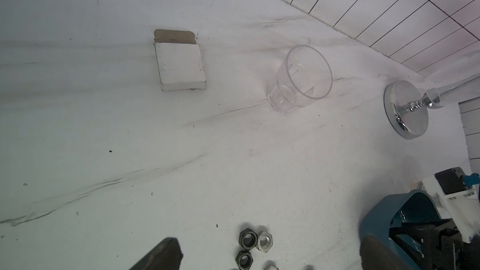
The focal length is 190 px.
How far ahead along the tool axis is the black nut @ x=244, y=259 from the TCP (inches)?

approximately 4.2 in

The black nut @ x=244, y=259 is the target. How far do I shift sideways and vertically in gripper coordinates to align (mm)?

left 25 mm / down 182 mm

